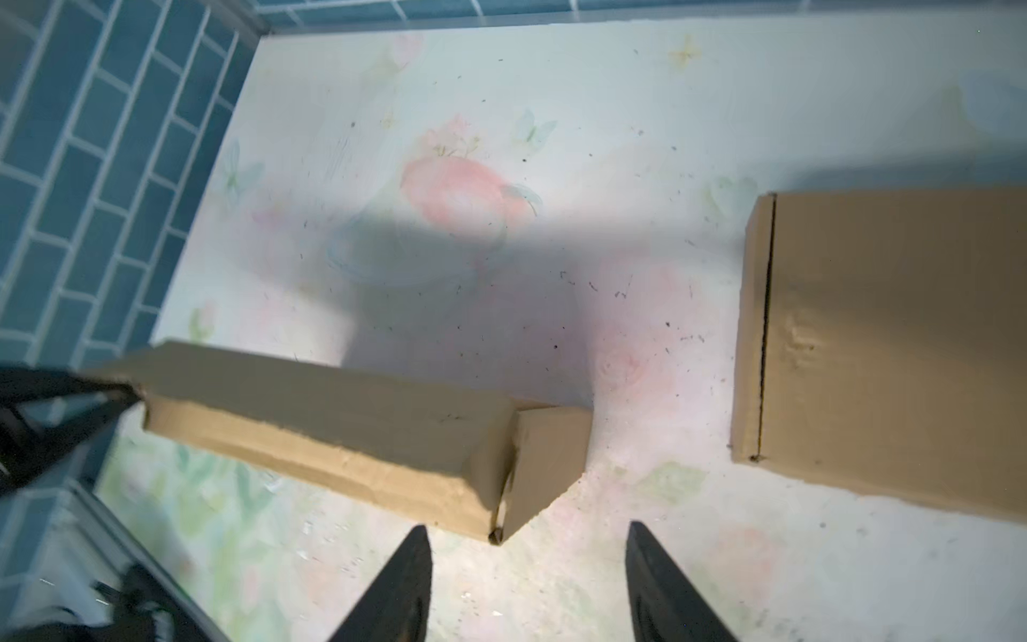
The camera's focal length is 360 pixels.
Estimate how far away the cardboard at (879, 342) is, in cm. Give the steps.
Physical span ≈ 16.3 cm
Opposite edges: (879, 192), (879, 493)
Span in the image = 493 - 192 = 301 px
Depth = focal length * physical span / span in the image = 360 * 16.3 / 301 = 19.5 cm
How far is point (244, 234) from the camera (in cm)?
51.5
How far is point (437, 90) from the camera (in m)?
0.43
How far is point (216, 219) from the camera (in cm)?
54.4
